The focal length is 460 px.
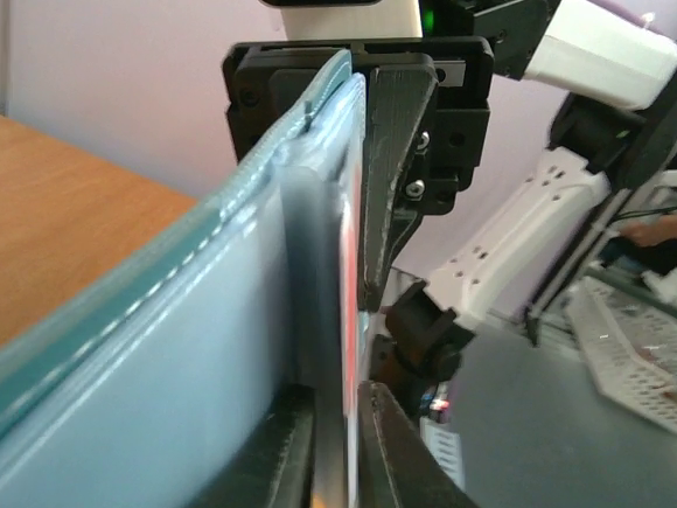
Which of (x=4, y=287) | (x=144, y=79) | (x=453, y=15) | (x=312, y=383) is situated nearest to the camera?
(x=312, y=383)

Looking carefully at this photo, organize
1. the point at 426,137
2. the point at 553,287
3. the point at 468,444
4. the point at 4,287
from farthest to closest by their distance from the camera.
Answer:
1. the point at 553,287
2. the point at 468,444
3. the point at 4,287
4. the point at 426,137

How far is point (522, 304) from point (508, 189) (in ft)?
0.706

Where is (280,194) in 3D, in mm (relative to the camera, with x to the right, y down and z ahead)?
(-10, -10, 75)

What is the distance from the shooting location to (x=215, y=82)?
0.705 meters

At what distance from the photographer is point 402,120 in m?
0.140

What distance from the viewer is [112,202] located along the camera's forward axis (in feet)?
2.186

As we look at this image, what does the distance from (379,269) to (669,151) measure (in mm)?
393

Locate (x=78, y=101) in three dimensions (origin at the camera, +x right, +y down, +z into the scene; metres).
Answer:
(-0.435, -0.256, 0.749)

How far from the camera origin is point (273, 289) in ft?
0.252

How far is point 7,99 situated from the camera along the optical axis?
76.6 centimetres

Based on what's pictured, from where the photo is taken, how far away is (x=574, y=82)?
1.092 ft

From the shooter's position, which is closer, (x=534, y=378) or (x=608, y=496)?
(x=608, y=496)

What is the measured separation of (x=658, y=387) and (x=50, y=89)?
42.08 inches

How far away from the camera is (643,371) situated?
0.677 meters

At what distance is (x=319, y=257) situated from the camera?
0.078 meters

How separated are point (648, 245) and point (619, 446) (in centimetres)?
87.8

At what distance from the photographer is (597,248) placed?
2.389 ft

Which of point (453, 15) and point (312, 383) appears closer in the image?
point (312, 383)

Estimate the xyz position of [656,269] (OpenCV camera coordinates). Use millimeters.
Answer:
(888, 42, 1277)

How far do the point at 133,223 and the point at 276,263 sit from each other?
634 millimetres

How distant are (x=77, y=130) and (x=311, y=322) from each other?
84.9 cm

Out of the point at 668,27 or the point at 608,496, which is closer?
the point at 608,496
